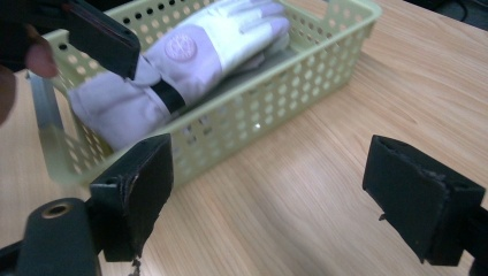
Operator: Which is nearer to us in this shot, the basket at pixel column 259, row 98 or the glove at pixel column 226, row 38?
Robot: basket
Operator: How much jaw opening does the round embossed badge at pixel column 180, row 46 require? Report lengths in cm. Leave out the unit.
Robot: 2.9
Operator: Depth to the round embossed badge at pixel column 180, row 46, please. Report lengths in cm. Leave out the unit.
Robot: 24.4
